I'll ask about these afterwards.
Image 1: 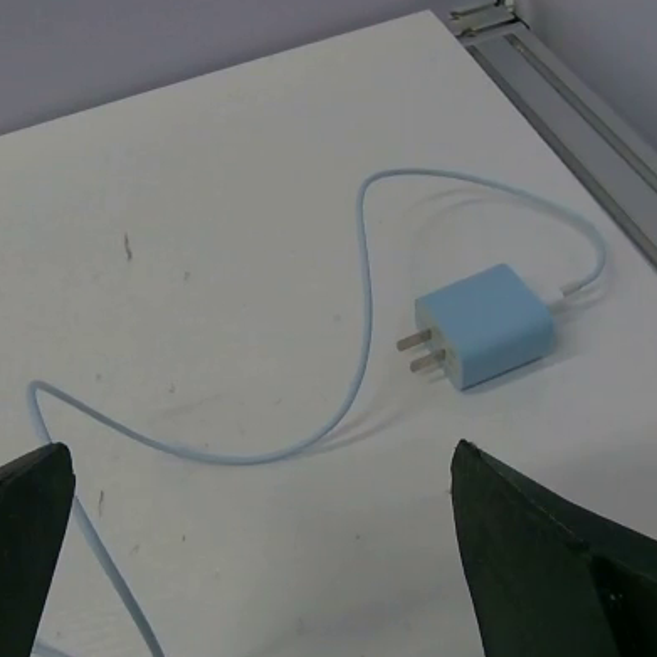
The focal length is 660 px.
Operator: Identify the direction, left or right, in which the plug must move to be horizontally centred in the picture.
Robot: Left
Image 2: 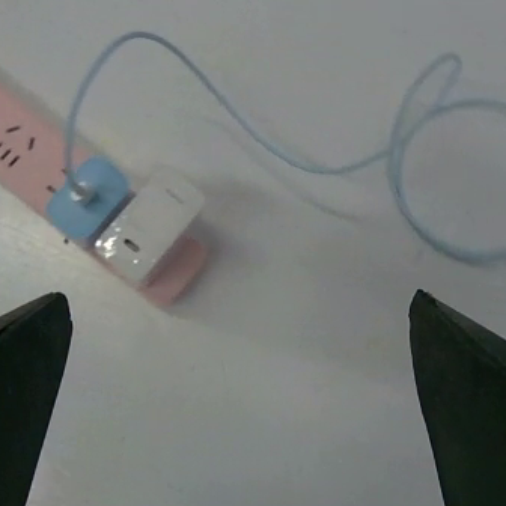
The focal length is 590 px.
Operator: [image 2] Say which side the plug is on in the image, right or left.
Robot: Left
